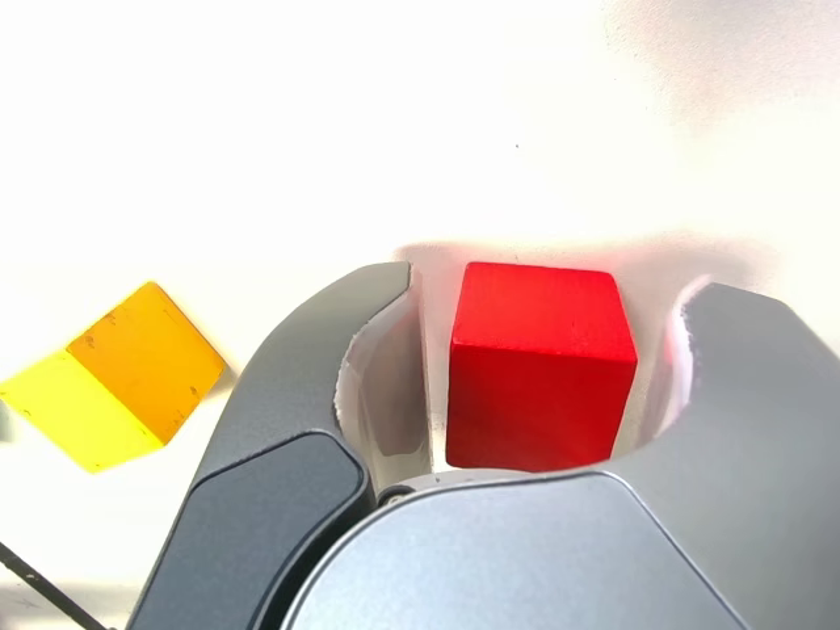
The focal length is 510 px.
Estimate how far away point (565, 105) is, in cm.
12.1
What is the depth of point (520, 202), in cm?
13.5
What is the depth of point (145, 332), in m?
0.160
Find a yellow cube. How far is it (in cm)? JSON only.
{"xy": [112, 397], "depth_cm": 14.4}
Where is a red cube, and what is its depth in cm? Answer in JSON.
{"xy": [541, 353], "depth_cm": 11.1}
